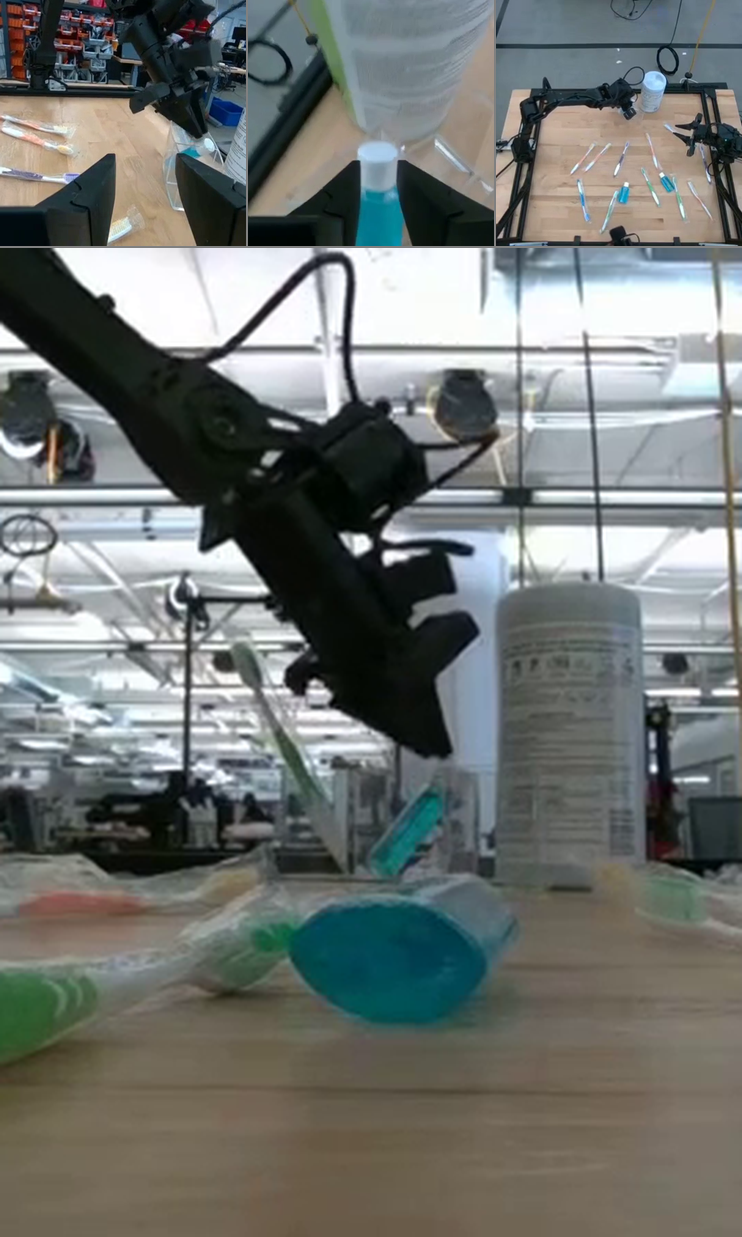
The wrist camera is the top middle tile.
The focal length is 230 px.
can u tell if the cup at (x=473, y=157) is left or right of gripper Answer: right
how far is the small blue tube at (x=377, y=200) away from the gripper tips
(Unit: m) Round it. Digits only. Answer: 0.02
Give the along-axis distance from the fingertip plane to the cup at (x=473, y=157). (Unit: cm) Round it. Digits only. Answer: 8
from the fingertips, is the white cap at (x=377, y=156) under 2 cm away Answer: Yes.
